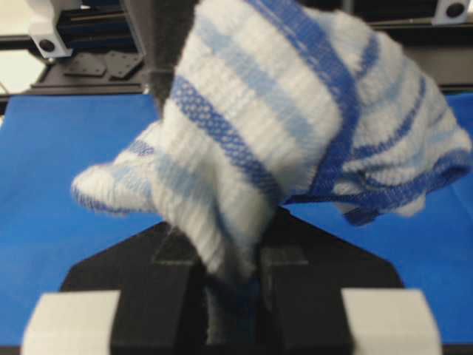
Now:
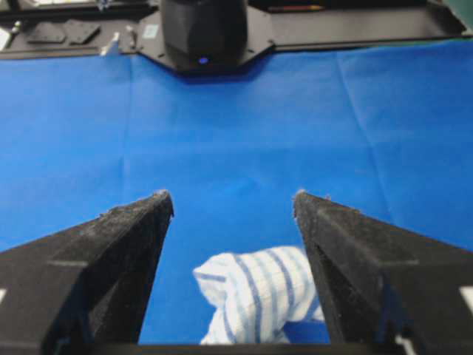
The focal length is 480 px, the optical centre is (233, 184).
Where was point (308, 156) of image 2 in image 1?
[389, 228]
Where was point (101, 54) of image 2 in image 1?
[144, 92]
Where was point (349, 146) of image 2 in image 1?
[439, 216]
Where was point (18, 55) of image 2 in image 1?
[54, 90]
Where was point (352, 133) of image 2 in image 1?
[442, 199]
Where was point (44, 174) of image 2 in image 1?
[72, 237]
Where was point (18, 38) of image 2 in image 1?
[54, 70]
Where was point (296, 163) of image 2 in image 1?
[375, 237]
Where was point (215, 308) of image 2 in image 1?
out of view
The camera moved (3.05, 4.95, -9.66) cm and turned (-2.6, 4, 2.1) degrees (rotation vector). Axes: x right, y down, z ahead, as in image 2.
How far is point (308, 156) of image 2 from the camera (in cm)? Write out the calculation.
In image 1: (389, 228)
Lens distortion: small
With the camera's turn undone = (389, 228) rotated by (2.6, -4, -2.1) degrees = (353, 200)
Parallax in x = 353 − 308 = 45 px
Pixels from centre = 353 − 233 = 120 px
Depth = (focal length × move right − pixels from centre × move ahead) / parallax = (480 × 3.05 − 120 × (-9.66)) / 45 = (1464 − (-1159.2)) / 45 = 2623.2 / 45 = 58.3 cm
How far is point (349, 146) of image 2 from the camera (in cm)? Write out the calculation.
In image 1: (439, 216)
Lens distortion: small
With the camera's turn undone = (439, 216) rotated by (2.6, -4, -2.1) degrees = (401, 187)
Parallax in x = 401 − 349 = 52 px
Pixels from centre = 401 − 233 = 168 px
Depth = (focal length × move right − pixels from centre × move ahead) / parallax = (480 × 3.05 − 168 × (-9.66)) / 52 = (1464 − (-1622.88)) / 52 = 3086.88 / 52 = 59.4 cm
